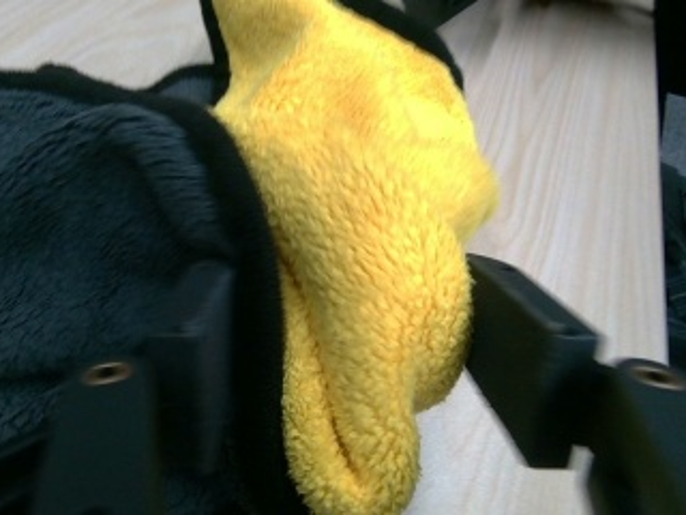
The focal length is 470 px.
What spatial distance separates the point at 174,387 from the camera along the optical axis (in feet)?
0.218

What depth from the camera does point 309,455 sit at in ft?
0.263

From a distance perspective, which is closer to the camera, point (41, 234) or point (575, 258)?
point (41, 234)

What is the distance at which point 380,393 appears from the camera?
7.9cm

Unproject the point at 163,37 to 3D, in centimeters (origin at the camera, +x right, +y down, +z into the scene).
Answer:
(-8.2, -10.1, 20.7)

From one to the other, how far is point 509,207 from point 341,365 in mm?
142

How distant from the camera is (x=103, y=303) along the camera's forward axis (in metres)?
0.103

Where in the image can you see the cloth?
[359,194]

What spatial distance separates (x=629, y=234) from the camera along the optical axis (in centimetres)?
20.7

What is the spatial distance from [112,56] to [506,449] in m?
0.213

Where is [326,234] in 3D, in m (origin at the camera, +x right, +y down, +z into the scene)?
(-0.003, -0.004, 0.084)

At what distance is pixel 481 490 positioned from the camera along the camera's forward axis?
13.5 cm

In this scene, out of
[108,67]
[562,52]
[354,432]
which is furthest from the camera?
[562,52]

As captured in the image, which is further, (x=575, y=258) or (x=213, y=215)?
(x=575, y=258)

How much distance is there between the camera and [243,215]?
0.087 m

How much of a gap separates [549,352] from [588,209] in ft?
0.526

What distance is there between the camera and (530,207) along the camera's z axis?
0.662 ft

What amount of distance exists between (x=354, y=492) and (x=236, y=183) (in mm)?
59
